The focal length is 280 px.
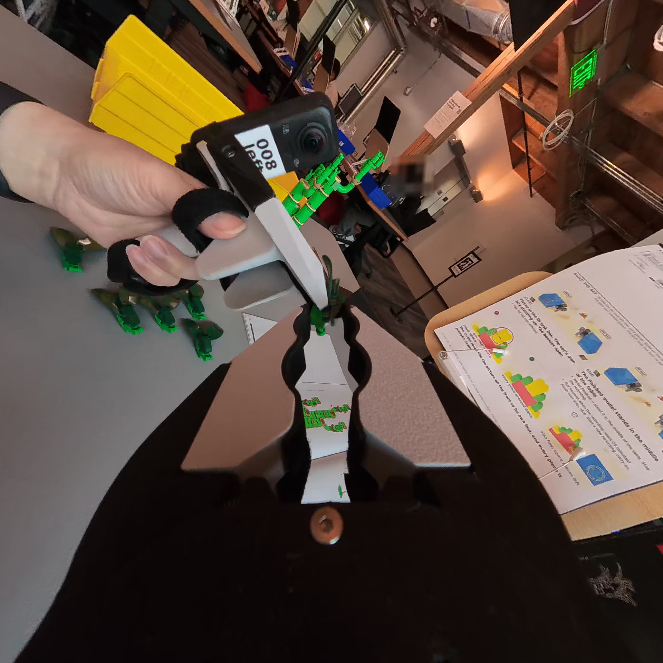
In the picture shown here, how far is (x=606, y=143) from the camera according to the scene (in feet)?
13.478

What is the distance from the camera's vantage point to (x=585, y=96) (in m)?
3.304

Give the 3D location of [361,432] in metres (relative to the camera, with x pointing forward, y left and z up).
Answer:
(0.072, -0.008, -0.026)

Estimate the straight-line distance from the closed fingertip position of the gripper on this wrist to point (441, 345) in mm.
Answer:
366

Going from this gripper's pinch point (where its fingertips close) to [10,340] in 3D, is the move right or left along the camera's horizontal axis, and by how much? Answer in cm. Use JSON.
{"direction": "left", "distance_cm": 21.3}

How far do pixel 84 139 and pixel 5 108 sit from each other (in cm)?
3.6

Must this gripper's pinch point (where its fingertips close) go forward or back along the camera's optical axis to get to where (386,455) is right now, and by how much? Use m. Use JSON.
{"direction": "back", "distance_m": 0.086}

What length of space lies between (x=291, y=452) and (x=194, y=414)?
0.095ft

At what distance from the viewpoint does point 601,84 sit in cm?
325.0

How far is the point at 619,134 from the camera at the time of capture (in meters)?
3.840

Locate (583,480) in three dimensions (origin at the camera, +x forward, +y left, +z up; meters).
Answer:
(0.350, -0.318, -0.188)

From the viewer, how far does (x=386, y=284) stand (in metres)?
4.093

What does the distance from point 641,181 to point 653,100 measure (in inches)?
50.09

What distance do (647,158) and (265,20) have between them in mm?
5852

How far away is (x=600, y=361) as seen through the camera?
386 mm

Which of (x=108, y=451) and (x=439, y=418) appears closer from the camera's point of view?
(x=439, y=418)

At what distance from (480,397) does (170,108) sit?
0.558 m

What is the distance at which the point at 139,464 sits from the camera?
0.064m

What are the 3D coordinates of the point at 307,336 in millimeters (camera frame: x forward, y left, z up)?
(128, 11, -2)

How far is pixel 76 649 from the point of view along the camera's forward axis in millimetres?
38

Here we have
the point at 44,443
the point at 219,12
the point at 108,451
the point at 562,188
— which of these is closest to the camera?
the point at 44,443

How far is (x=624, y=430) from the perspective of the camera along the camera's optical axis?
353 mm

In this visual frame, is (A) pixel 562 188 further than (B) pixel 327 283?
Yes

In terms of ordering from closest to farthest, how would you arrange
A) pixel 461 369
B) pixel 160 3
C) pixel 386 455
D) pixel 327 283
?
1. pixel 386 455
2. pixel 327 283
3. pixel 461 369
4. pixel 160 3

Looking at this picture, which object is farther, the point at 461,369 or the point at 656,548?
the point at 461,369

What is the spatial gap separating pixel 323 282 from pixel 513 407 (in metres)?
0.394

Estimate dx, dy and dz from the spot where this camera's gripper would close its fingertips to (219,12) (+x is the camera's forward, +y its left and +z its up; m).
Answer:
(1.091, 0.501, 1.414)
